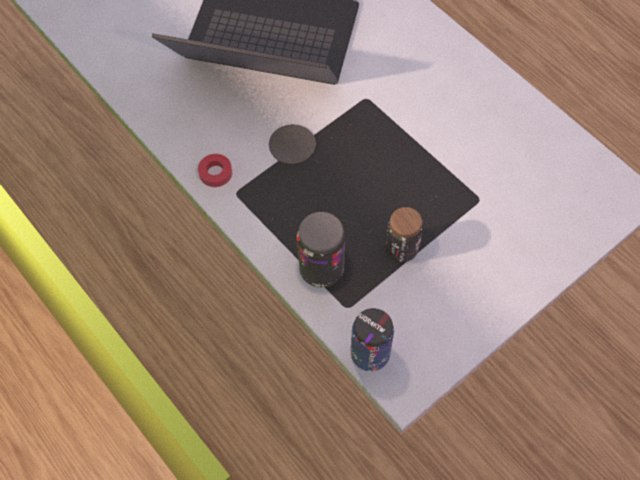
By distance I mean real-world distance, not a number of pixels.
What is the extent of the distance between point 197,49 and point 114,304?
2.961ft

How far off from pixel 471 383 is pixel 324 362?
0.375m

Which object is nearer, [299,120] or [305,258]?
[305,258]

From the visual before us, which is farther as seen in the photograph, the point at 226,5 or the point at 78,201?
the point at 78,201

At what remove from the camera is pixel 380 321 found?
4.693 feet

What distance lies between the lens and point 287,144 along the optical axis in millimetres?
1740

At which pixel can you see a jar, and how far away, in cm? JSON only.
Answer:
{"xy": [371, 339], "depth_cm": 141.6}

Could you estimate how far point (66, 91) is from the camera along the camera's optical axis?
2.674 metres

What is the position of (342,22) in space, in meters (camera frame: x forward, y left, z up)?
(1.875, -0.048, 0.461)

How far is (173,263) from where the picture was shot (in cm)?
239.9

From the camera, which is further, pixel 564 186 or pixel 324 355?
pixel 324 355

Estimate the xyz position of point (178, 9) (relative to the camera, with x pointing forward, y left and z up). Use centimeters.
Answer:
(191.2, 30.6, 49.8)

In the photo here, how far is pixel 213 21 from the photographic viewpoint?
73.94 inches

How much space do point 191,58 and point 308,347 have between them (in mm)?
825

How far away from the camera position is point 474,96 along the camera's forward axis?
1.797 m

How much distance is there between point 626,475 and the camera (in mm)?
2124

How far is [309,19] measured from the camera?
188.0 cm

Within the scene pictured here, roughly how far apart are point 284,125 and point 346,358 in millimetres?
503
